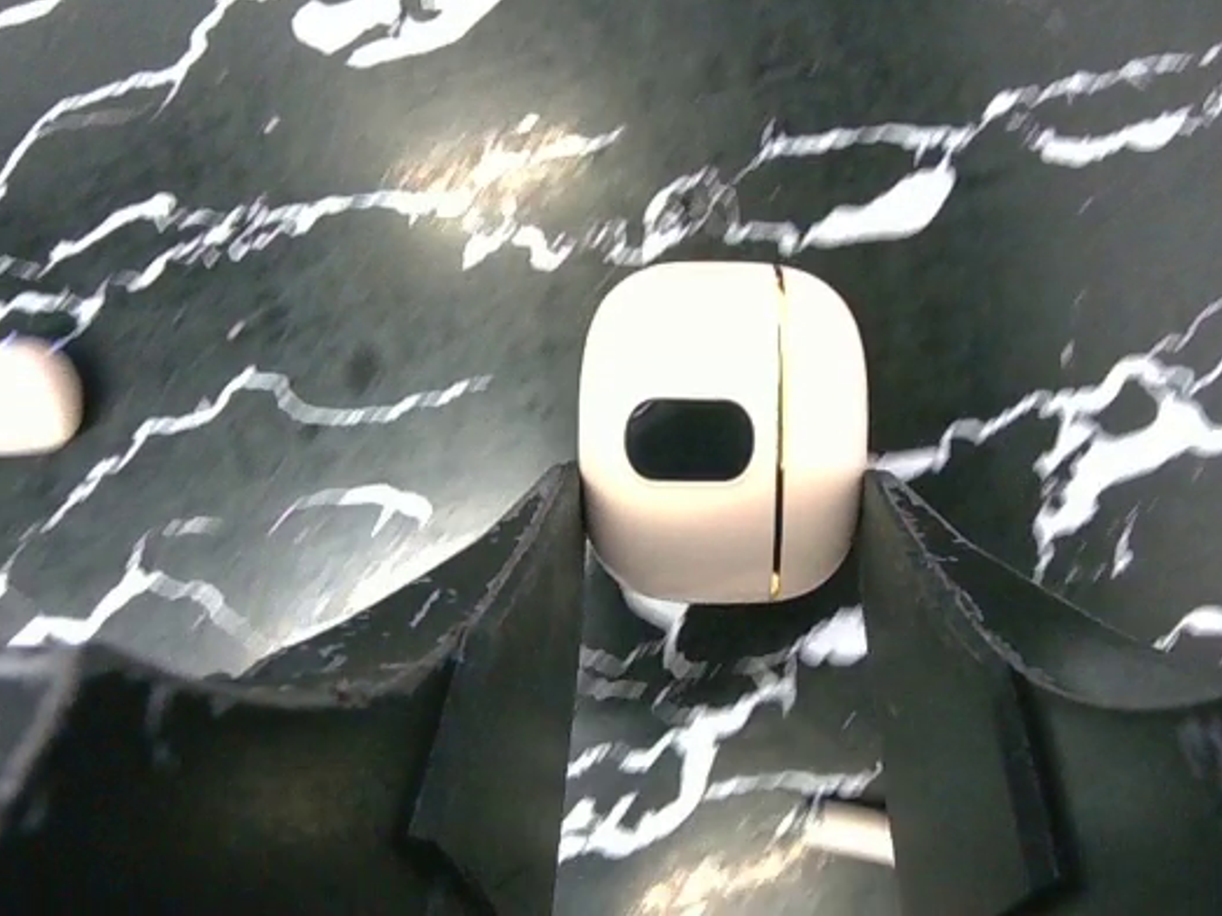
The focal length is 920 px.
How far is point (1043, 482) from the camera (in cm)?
16.1
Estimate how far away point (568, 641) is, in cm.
11.5
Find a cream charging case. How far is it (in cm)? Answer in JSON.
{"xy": [723, 368], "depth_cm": 13.5}
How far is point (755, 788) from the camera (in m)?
0.163
